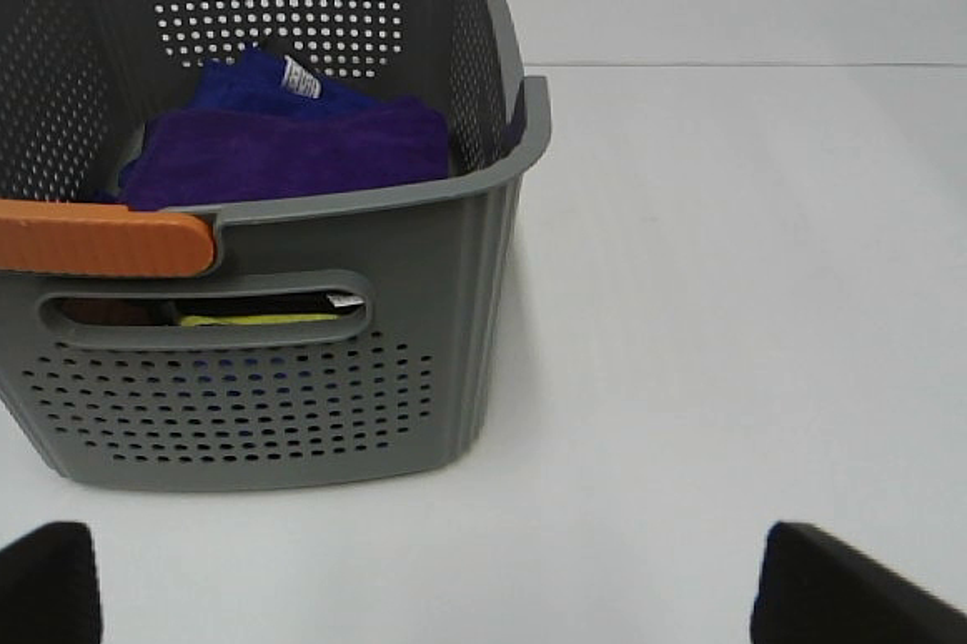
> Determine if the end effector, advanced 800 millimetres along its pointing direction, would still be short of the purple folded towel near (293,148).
no
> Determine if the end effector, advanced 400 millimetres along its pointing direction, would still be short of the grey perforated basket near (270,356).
no
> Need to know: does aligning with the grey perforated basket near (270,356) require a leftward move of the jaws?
yes
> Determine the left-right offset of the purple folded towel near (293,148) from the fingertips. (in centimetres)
7.2 centimetres left
